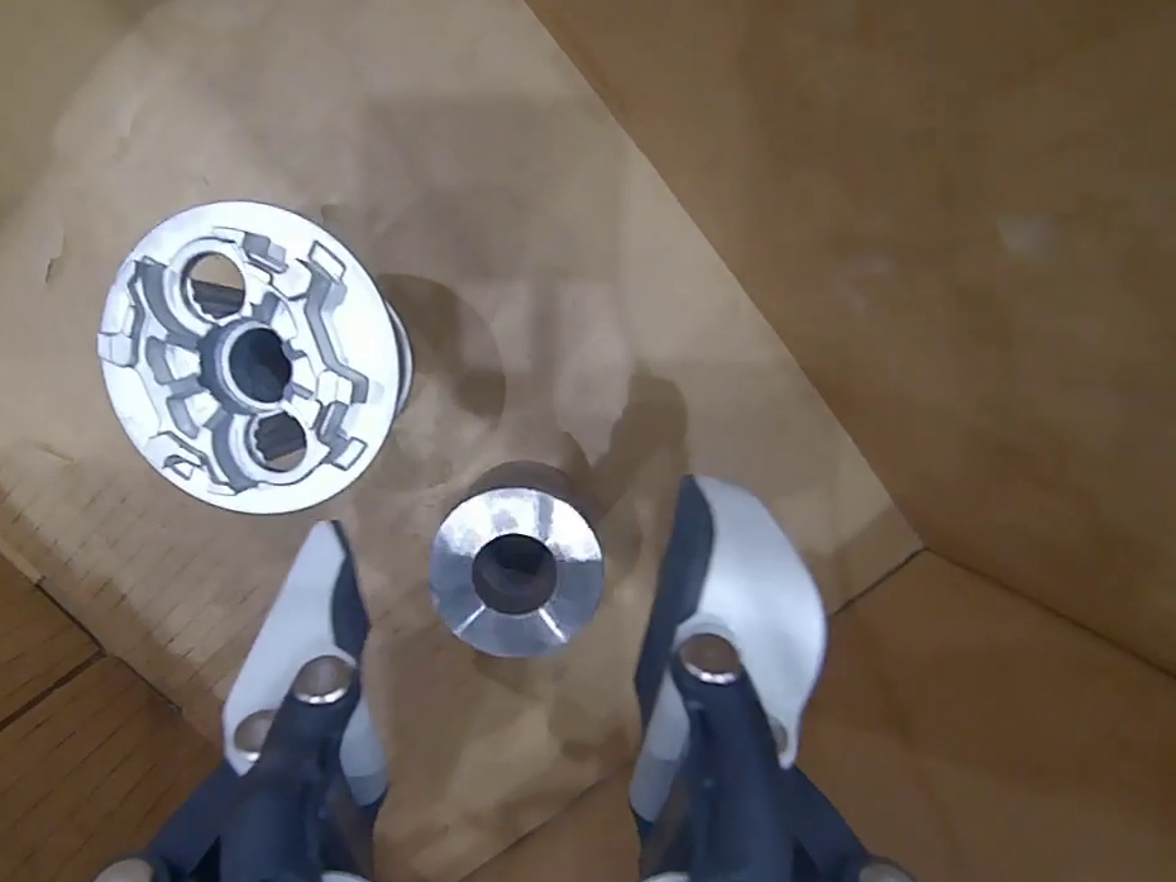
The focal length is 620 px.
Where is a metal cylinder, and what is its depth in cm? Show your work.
Location: (256, 358)
Endpoints: (137, 245), (363, 471)
Size in pixels = sqrt((363 - 137)**2 + (471 - 245)**2) = 320 px
Physical size ~ 6.0 cm
Depth = focal length * physical size / size in pixels = 620 * 6.0 / 320 = 11.6 cm
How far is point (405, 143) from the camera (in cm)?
15.8
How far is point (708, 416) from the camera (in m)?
0.179
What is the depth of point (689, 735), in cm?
7.9
